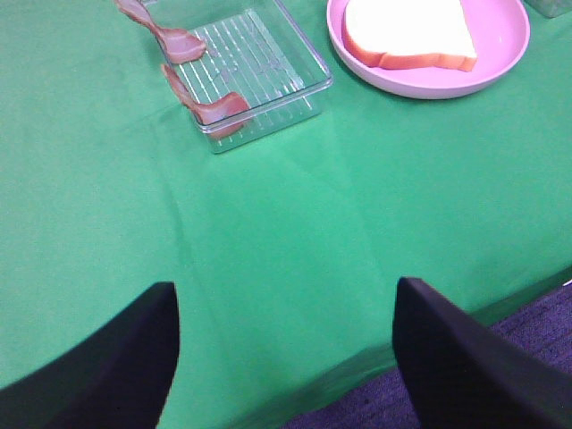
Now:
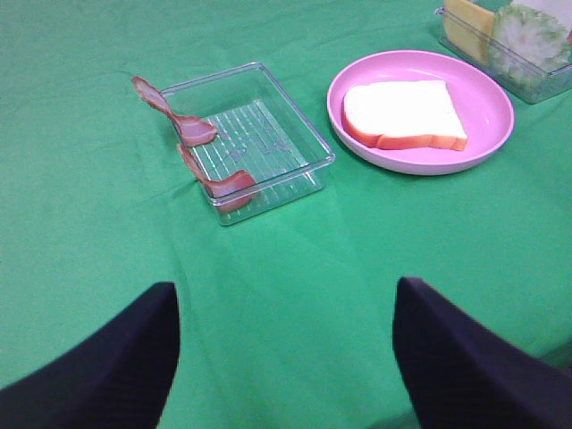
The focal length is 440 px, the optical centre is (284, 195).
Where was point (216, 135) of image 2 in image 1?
[205, 51]
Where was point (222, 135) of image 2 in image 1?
[212, 51]
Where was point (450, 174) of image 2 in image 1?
[456, 98]
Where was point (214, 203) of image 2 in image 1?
[204, 130]
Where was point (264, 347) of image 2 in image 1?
[258, 277]
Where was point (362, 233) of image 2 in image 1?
[360, 162]
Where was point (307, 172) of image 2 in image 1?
[304, 96]
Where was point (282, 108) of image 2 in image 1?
[277, 20]
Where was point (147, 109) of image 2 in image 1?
[126, 21]
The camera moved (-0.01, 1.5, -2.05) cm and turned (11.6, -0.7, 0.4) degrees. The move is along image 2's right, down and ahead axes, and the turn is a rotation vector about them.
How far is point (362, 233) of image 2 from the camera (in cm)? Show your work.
Match in image 1: (360, 162)
Lens distortion: small
With the camera's turn undone = (360, 162) rotated by (-11.6, 0.7, -0.4) degrees = (366, 251)
Parallax in y = 251 - 233 = 18 px
Pixels from centre = 251 - 195 = 56 px
Depth = (focal length · move down - pixels from centre · move ahead) / parallax = (440 · 1.5 - 56 · (-2.05)) / 18 = (660 - (-114.8)) / 18 = 774.8 / 18 = 43.0 cm
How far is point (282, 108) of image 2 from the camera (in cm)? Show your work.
Match in image 1: (277, 20)
Lens distortion: small
With the camera's turn undone = (277, 20) rotated by (-11.6, 0.7, -0.4) degrees = (282, 117)
Parallax in y = 117 - 108 = 9 px, too small to triangulate
Estimated depth ≈ 51.8 cm
